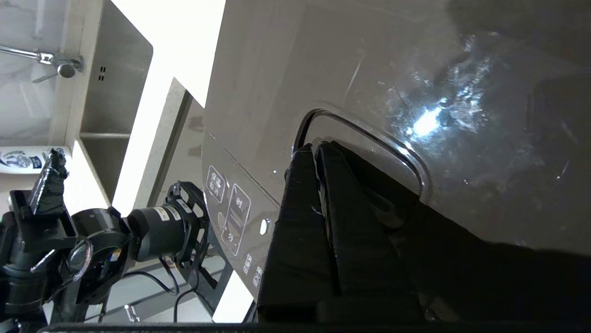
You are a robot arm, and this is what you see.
How much distance separates the camera from pixel (202, 36)? Answer in a sentence.
Pixel (202, 36) appears at a camera distance of 19.4 inches.
If I'm looking through this camera, how far away is pixel (178, 46)? Answer in a sentence.
From where the picture was taken, pixel (178, 46) is about 21.5 inches away.
how far apart pixel (178, 46) and pixel (202, 36)
Answer in a sentence.
The 3D distance between pixel (178, 46) and pixel (202, 36) comes to 3.1 inches.
